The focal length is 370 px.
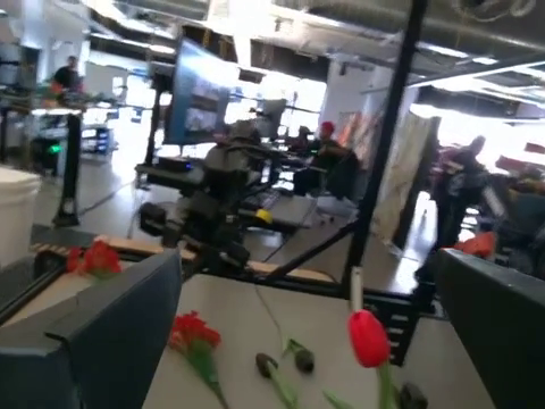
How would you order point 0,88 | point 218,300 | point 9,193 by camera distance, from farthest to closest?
point 0,88, point 9,193, point 218,300

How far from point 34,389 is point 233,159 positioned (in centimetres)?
55.5

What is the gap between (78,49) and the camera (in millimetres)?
4838

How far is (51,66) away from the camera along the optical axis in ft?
15.19

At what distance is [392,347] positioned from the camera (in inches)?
42.64

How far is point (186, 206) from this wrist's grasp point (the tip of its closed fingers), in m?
0.50

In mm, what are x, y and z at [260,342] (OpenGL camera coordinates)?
(-25, -287, -762)

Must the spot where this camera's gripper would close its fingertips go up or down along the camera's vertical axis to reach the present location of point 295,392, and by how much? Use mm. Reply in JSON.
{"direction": "down", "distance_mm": 304}

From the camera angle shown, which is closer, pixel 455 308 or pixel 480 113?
pixel 455 308

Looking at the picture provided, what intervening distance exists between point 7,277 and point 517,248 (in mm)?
1578

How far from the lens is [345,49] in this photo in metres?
5.10

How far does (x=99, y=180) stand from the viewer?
178.75 inches

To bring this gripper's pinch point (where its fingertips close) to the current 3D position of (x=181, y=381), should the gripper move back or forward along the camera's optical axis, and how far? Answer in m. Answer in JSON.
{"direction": "forward", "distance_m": 0.503}

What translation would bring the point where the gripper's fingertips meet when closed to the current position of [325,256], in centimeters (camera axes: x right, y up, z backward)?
(14.1, -12.9, -95.0)

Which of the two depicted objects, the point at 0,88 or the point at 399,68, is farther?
the point at 0,88

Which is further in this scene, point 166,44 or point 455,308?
point 166,44

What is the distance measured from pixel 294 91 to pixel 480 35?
2345 mm

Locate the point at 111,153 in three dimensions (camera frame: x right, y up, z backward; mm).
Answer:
(-2166, 681, -4972)

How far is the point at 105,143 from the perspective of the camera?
16.138 ft

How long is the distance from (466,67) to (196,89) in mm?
4652

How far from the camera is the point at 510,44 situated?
437.7cm

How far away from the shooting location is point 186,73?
1.51 m

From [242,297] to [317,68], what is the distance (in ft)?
15.79

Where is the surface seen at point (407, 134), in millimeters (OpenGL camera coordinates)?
(1544, 801, -4209)

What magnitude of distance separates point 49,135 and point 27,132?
0.724 ft

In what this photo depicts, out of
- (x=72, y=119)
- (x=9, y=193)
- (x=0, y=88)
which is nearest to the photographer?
(x=9, y=193)

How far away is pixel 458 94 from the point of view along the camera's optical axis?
16.812ft
